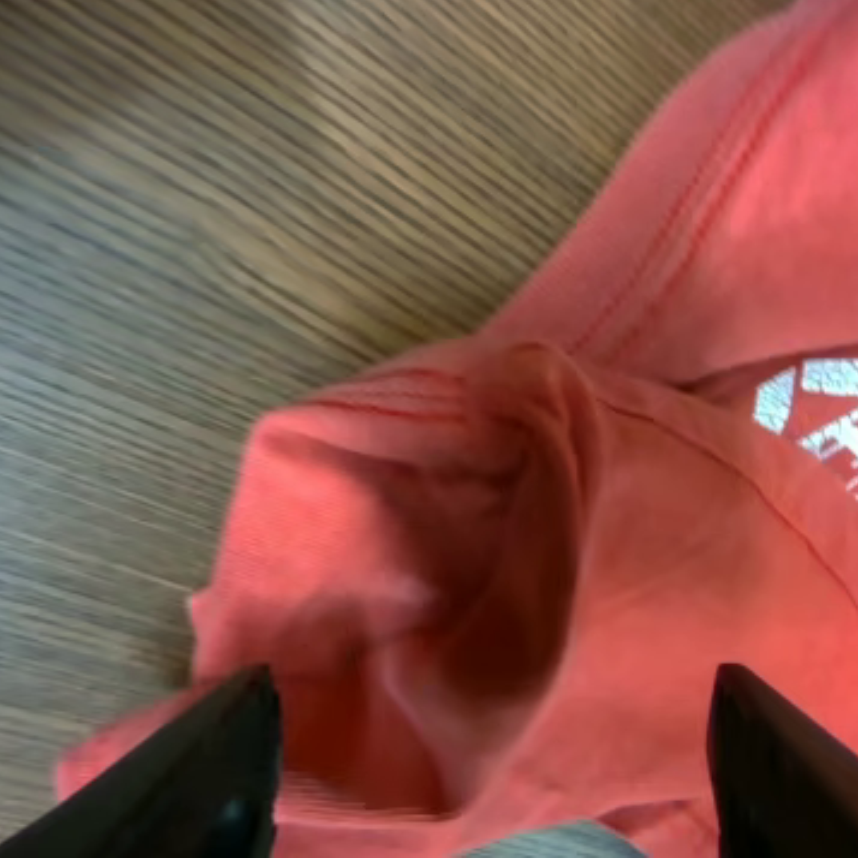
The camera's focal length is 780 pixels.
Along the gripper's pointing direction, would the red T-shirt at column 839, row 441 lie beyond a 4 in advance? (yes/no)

No

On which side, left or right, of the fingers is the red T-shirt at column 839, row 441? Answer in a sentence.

Relative to the end effector, the red T-shirt at column 839, row 441 falls on the right.

